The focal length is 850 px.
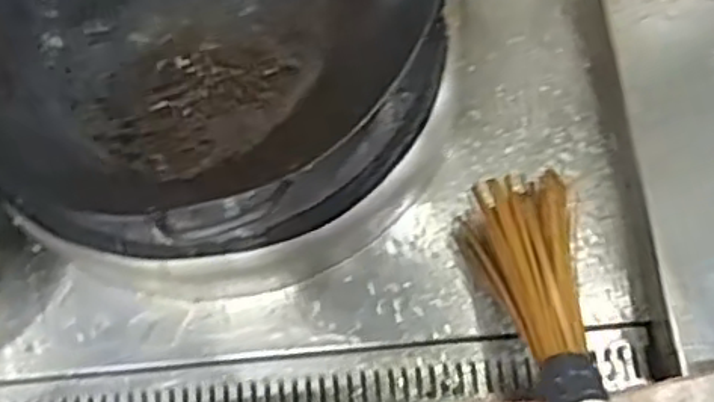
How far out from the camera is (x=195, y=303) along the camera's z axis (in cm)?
84.5

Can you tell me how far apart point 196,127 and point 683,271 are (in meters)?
0.443

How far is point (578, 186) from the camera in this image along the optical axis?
2.741 feet

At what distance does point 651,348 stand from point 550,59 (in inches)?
12.17

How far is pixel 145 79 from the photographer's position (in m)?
0.776

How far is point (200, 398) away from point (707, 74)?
0.565 meters

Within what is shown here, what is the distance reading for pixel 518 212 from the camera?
2.491 ft

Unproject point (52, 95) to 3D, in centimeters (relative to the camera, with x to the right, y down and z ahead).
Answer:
(-26.6, -9.1, 76.0)

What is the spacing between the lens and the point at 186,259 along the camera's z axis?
747 mm

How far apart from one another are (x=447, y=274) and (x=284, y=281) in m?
0.161

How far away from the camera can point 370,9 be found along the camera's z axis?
0.767m

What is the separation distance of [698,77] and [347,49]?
0.331m

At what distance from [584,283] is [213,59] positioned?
40.4cm

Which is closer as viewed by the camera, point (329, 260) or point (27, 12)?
point (27, 12)

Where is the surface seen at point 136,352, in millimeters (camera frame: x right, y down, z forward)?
(-211, 146, 821)

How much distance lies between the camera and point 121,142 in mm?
739

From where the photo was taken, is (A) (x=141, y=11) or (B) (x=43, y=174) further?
(A) (x=141, y=11)

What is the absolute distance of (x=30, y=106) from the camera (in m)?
0.745

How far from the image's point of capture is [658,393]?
67.2 centimetres

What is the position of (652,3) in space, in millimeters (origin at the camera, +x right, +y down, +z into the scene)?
(289, -192, 833)
